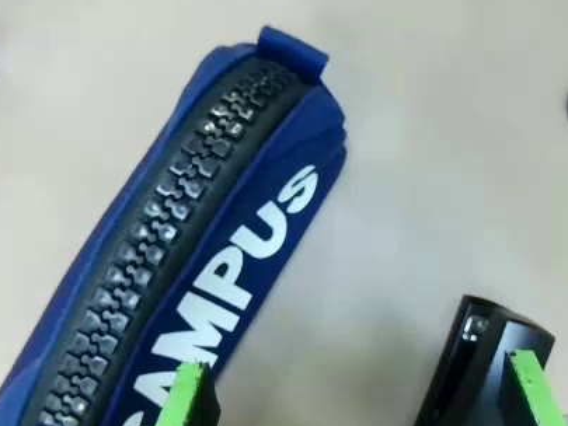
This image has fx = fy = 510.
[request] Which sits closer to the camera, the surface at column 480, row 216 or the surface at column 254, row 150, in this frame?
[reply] Between the surface at column 480, row 216 and the surface at column 254, row 150, the one that comes first in depth is the surface at column 254, row 150.
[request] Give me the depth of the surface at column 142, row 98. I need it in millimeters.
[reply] Relative to the camera, the surface at column 142, row 98 sits at a depth of 259 mm.
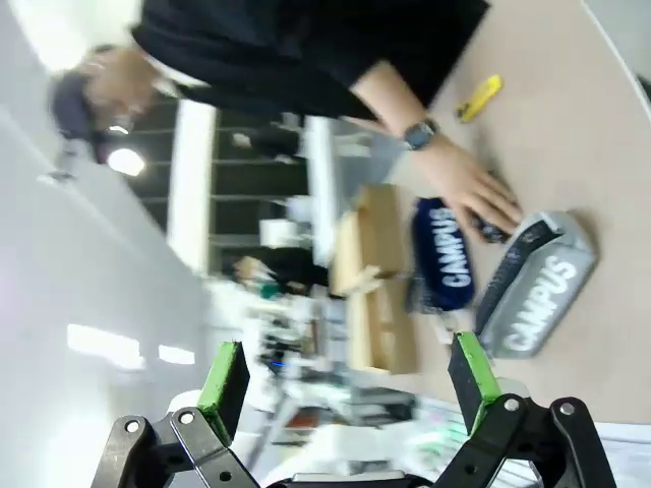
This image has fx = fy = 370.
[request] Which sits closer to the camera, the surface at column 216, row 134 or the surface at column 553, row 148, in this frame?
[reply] Between the surface at column 216, row 134 and the surface at column 553, row 148, the one that comes first in depth is the surface at column 553, row 148.
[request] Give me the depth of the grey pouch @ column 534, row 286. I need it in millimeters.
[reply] Relative to the camera, the grey pouch @ column 534, row 286 sits at a depth of 389 mm.
